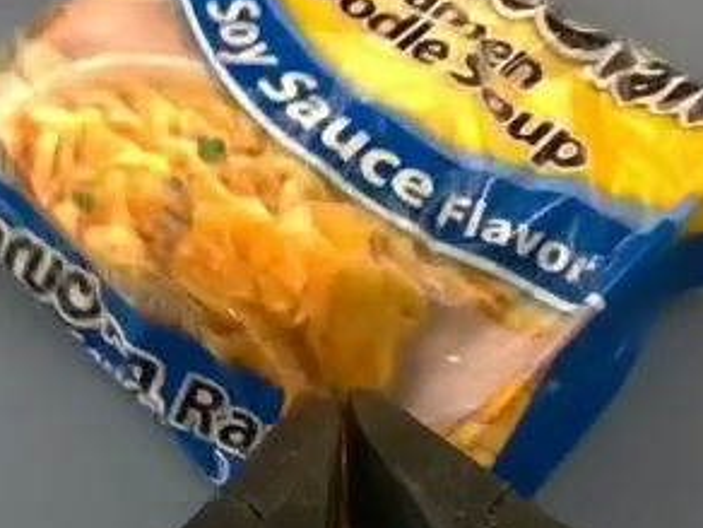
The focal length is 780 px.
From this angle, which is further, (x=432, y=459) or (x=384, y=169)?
(x=384, y=169)

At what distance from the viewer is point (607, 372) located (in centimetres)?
12.0

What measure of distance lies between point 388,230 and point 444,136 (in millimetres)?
19

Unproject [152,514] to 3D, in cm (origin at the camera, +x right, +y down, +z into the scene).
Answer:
(-3.1, 3.8, 11.6)

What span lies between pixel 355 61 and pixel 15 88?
0.056 metres

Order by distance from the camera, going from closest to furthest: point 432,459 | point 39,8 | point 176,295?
1. point 432,459
2. point 176,295
3. point 39,8

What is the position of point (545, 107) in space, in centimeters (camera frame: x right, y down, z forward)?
(3.0, -2.5, 12.8)

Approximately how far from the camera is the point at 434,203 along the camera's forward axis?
11.8 cm

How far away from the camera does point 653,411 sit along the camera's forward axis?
0.431 ft

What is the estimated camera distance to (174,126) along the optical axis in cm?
12.1

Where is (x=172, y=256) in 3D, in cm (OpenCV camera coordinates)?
(-2.6, -0.1, 11.0)

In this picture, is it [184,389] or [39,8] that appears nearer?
[184,389]

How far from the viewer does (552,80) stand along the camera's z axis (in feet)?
0.429

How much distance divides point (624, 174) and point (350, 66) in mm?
46

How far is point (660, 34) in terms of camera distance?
187 millimetres

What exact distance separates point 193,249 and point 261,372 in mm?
20

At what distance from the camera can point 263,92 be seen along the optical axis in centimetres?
12.6

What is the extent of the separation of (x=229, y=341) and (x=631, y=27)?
132 mm

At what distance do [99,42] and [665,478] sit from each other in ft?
0.380

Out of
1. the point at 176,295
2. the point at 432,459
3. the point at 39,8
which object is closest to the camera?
the point at 432,459

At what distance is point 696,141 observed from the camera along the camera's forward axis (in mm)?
123

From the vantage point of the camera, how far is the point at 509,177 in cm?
12.1

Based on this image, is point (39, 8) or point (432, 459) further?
point (39, 8)
